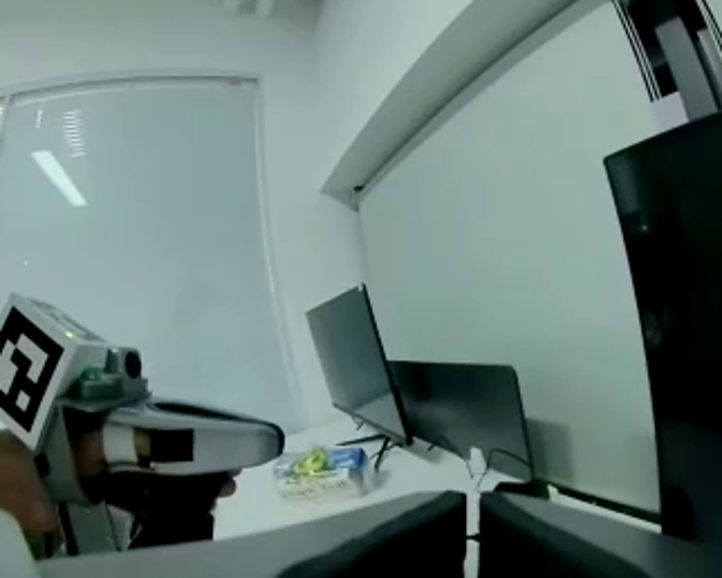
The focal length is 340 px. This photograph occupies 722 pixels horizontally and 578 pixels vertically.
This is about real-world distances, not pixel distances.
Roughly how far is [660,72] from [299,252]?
1.42 metres

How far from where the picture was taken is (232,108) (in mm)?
1581

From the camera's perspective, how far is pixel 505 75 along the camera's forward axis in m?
0.73

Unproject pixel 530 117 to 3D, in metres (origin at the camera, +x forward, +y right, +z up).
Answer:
(0.672, 0.360, 0.408)

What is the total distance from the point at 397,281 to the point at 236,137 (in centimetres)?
101.6

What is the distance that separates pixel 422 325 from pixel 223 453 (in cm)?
105.1

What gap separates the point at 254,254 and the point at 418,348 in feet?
2.66

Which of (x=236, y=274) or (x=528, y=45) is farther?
(x=236, y=274)

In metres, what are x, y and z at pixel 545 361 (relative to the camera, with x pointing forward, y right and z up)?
(0.684, 0.420, -0.167)

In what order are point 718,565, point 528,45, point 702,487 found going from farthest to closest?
1. point 528,45
2. point 702,487
3. point 718,565

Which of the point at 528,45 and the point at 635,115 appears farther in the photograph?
the point at 528,45

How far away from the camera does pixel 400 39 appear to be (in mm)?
897

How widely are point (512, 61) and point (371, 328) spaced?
732 millimetres

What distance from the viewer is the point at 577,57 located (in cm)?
54.1

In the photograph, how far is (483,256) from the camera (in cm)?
85.9

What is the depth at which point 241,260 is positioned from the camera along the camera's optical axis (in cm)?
149.6

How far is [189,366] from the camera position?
4.475 ft

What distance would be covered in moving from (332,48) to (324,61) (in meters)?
0.12

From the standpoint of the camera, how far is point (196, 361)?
1.38m

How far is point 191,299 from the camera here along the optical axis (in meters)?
1.41

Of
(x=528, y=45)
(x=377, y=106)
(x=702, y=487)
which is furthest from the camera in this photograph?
(x=377, y=106)

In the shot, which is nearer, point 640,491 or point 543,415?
point 640,491

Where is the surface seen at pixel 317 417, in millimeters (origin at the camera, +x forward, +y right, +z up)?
(1448, -208, -551)
